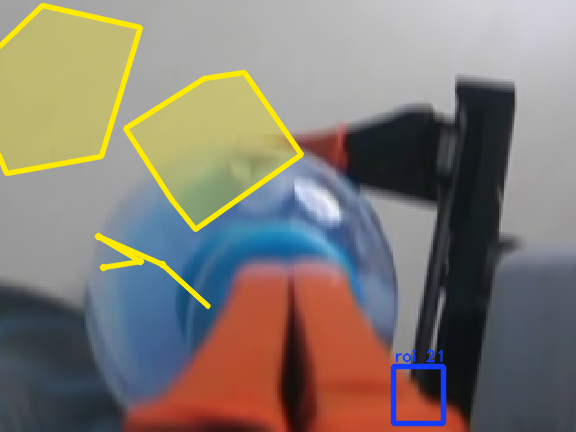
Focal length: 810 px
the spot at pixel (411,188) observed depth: 27.3 cm
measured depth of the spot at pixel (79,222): 38.1 cm
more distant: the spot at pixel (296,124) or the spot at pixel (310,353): the spot at pixel (296,124)
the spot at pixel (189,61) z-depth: 41.8 cm
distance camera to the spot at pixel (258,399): 8.4 cm
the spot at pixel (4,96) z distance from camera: 38.7 cm
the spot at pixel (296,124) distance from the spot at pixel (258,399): 34.8 cm
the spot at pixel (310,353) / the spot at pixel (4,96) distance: 33.1 cm
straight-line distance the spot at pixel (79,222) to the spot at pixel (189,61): 10.2 cm
